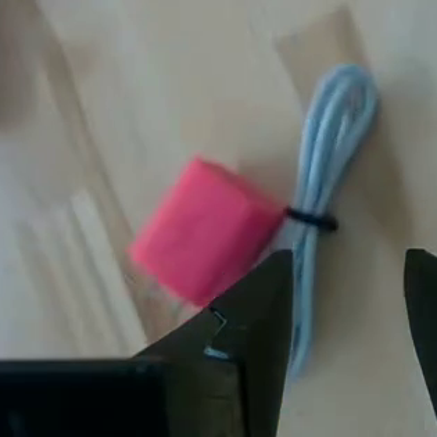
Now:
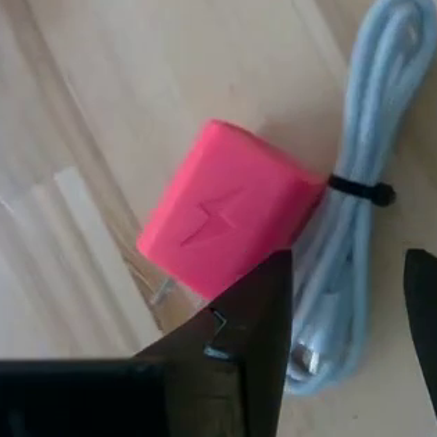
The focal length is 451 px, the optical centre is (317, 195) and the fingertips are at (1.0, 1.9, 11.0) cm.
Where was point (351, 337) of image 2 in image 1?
[298, 343]
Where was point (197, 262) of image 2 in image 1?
[177, 271]
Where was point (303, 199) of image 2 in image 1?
[263, 224]
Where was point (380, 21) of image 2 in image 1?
[329, 90]
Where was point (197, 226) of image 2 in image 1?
[178, 241]
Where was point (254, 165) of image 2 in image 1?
[225, 195]
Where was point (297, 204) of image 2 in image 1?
[259, 228]
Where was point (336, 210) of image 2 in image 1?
[290, 234]
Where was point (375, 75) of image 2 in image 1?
[322, 131]
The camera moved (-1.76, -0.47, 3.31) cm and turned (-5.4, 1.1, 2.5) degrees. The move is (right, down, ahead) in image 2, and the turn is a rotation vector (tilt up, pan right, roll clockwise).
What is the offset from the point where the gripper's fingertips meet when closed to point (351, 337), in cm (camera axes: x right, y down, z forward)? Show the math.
In image 1: (298, 343)
Lens distortion: small
Corrected for the turn = (298, 343) rotated by (5.4, -1.1, -2.5) degrees = (295, 298)
Shift in x = 295 - 351 = -56 px
Pixels from centre = 295 - 317 = -22 px
Depth = (focal length * move right - pixels from centre * move ahead) / shift = (451 * (-1.76) - (-22) * 3.31) / (-56) = (-793.76 - (-72.82)) / (-56) = -720.94 / (-56) = 12.9 cm
Right of the camera = (x - centre x) * depth / focal length = (351 - 317) * 12.9 / 451 = 1.0 cm
Down from the camera = (y - centre y) * depth / focal length = (337 - 195) * 12.9 / 451 = 4.1 cm
Offset = (right, down, depth) - fingertips = (1.0, 4.1, 12.9) - (1.0, 1.9, 11.0) = (0.0, 2.2, 1.9) cm
Between the fingers? no
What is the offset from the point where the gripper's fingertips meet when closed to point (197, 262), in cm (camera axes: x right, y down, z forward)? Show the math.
In image 1: (177, 271)
Lens distortion: small
Corrected for the turn = (177, 271) rotated by (5.4, -1.1, -2.5) degrees = (172, 234)
Shift in y = 234 - 262 = -28 px
Pixels from centre = 234 - 195 = 39 px
Depth = (focal length * move down - pixels from centre * move ahead) / shift = (451 * (-0.47) - 39 * 3.31) / (-28) = (-211.97 - 129.09) / (-28) = -341.06 / (-28) = 12.2 cm
Right of the camera = (x - centre x) * depth / focal length = (197 - 317) * 12.2 / 451 = -3.2 cm
Down from the camera = (y - centre y) * depth / focal length = (262 - 195) * 12.2 / 451 = 1.8 cm
Offset = (right, down, depth) - fingertips = (-3.2, 1.8, 12.2) - (1.0, 1.9, 11.0) = (-4.2, -0.1, 1.2) cm
Between the fingers? maybe
